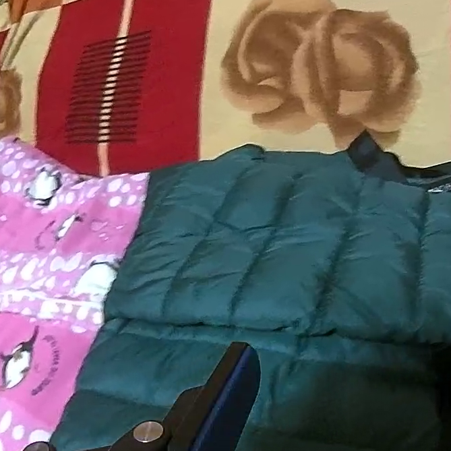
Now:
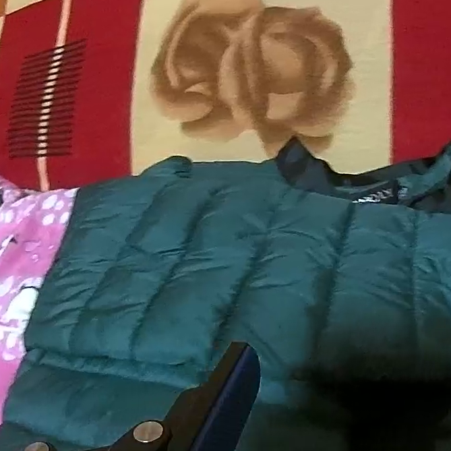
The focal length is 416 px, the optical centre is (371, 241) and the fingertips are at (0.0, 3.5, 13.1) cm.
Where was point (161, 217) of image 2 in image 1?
[247, 197]
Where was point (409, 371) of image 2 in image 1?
out of view
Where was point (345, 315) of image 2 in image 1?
[436, 284]
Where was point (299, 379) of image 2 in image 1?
[394, 341]
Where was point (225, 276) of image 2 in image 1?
[320, 249]
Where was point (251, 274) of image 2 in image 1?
[345, 247]
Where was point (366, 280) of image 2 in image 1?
[450, 255]
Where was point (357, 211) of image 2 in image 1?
[432, 198]
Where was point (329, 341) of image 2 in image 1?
[425, 306]
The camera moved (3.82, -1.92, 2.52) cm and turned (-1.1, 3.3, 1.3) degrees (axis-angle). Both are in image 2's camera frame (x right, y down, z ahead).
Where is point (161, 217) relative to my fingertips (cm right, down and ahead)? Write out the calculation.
In image 1: (247, 197)
Lens distortion: too large to triangulate
Depth by eye ≈ 26.3 cm
Right of the camera ≈ -14.6 cm
Down from the camera ≈ -1.7 cm
From the fingertips = (right, down, depth) − fingertips = (-14.6, -1.7, 26.3) − (0.0, 3.5, 13.1) = (-14.6, -5.2, 13.2) cm
Is that point where the fingertips would close? no
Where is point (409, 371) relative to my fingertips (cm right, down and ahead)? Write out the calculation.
In image 1: out of view, so can't triangulate
Depth by eye ≈ 20.3 cm
Right of the camera ≈ 2.0 cm
Down from the camera ≈ 6.6 cm
From the fingertips = (right, down, depth) − fingertips = (2.0, 6.6, 20.3) − (0.0, 3.5, 13.1) = (2.0, 3.1, 7.2) cm
Is that point where the fingertips would close? no
